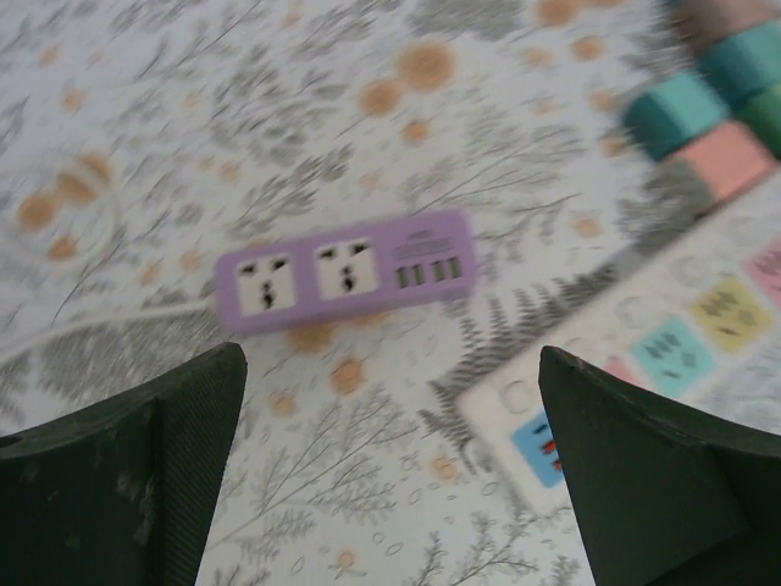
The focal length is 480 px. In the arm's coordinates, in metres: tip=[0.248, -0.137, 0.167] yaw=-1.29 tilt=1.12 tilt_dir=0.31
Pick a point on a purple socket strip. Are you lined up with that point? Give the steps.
Purple socket strip: pixel (408, 261)
Spot straight below the gripper: (405, 386)
Gap right in the image ≈ 0.003 m
Gap up in the image ≈ 0.071 m
Image right, in the arm's axes = (cos(yaw), sin(yaw)) = (cos(-1.29), sin(-1.29)) = (0.277, -0.961)
Image up, in the arm's axes = (-sin(yaw), cos(yaw)) = (0.961, 0.277)
Move = gap right × image right + gap up × image up = 0.003 × (0.277, -0.961) + 0.071 × (0.961, 0.277) = (0.069, 0.017) m
Target = tip + move = (0.248, -0.137) + (0.069, 0.017) = (0.317, -0.120) m
Length of the move = √(0.069² + 0.017²) = 0.071 m
Lined up (within 0.02 m)? 0.071 ≥ 0.02, so no
